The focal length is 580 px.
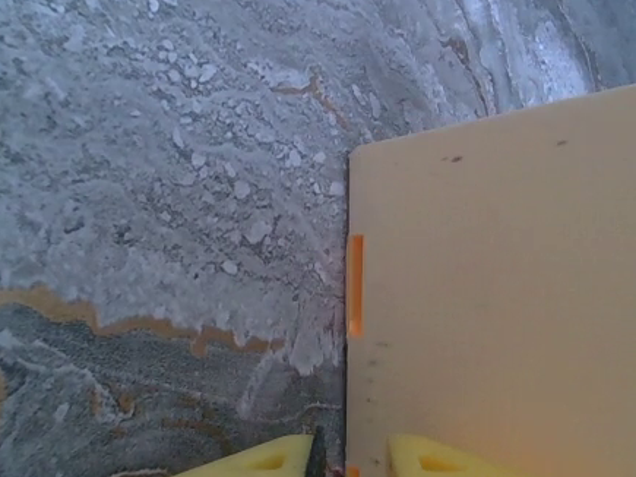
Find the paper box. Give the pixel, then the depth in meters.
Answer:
[570,308], 0.085 meters

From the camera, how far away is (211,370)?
3.63 inches

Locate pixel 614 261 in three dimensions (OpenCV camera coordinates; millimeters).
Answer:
(43, 3, 82)

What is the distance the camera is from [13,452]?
0.07 metres

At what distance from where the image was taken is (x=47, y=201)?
7.6 cm

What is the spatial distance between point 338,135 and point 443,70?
1.95 inches

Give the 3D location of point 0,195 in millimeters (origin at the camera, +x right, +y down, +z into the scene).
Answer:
(-39, -5, 72)

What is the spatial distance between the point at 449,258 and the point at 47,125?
66 millimetres

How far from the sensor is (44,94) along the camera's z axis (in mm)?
76

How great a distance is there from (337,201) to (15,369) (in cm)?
6.6

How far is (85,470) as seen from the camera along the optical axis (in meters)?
0.08

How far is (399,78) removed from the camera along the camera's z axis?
13.6 cm

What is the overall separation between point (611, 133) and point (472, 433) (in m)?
0.05

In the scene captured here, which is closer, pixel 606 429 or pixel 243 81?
pixel 606 429

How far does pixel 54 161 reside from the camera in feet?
0.25

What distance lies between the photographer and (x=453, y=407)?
9.7 cm

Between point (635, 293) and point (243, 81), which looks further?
point (243, 81)
